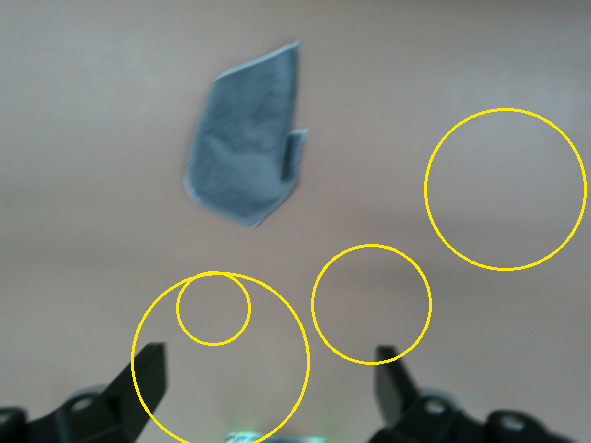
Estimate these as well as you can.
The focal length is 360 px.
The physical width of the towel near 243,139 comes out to 6.5 inches.
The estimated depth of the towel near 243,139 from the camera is 21.7 inches.
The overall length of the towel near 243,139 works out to 10.2 inches.
